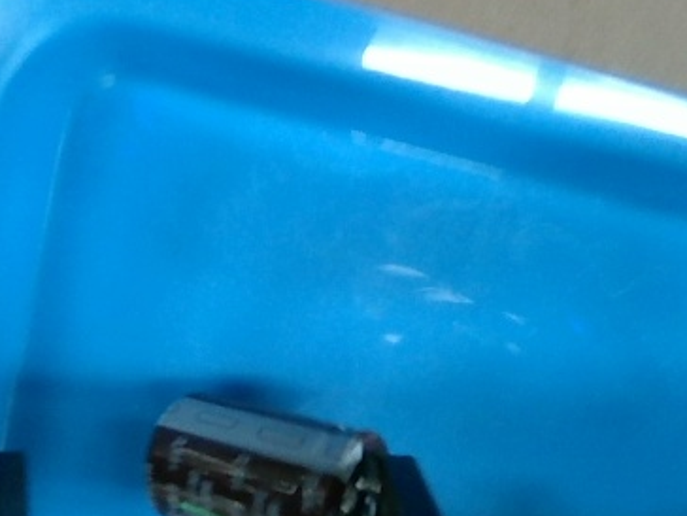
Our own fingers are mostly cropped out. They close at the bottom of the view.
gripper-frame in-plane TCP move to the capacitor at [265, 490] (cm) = 1.4 to the right / 1.5 up
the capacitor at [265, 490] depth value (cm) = 14.0
